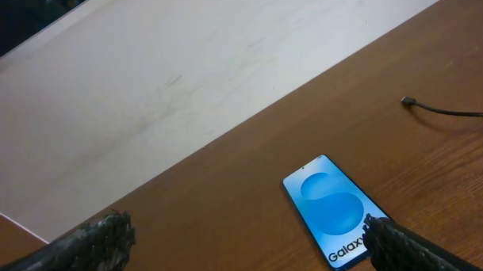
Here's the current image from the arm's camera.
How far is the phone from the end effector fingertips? ~224mm
